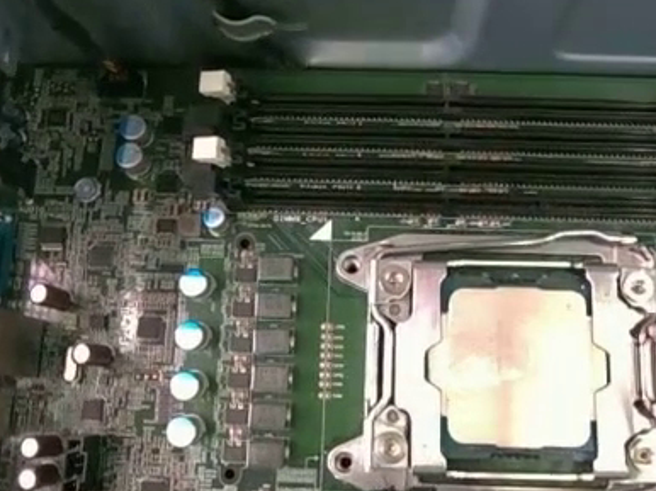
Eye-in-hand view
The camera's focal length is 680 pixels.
**Question:** Distance from camera to the point at (x=197, y=345): does it exceed 10 centimetres?
(A) Yes
(B) No
**Answer:** A

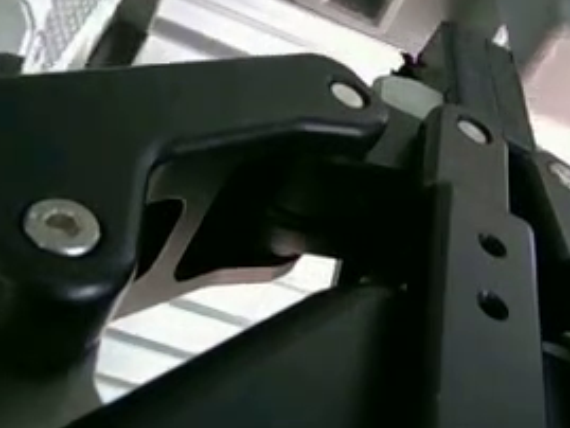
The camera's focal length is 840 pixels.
**Question:** Distance from camera to the point at (x=70, y=126): does it exceed 5 centimetres?
(A) No
(B) Yes
**Answer:** B

